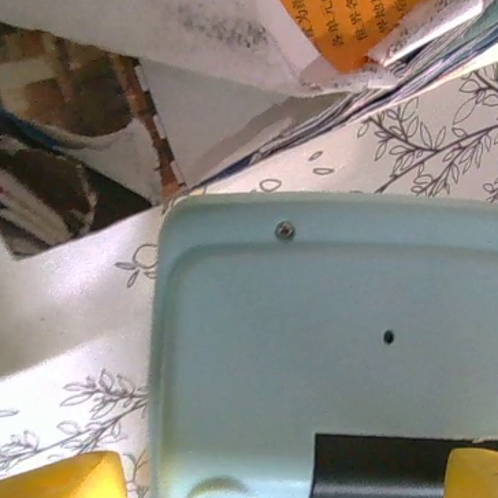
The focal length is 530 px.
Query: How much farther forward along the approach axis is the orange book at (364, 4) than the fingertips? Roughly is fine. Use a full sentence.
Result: The forward distance from the fingertips along the gripper's pointing direction to the orange book at (364, 4) is 0.04 metres.
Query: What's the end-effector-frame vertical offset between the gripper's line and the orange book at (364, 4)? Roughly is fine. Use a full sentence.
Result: The up/down offset of the orange book at (364, 4) from the tool axis, in the tool frame, is 0.07 metres up.
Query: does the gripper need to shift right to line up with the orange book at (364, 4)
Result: Yes
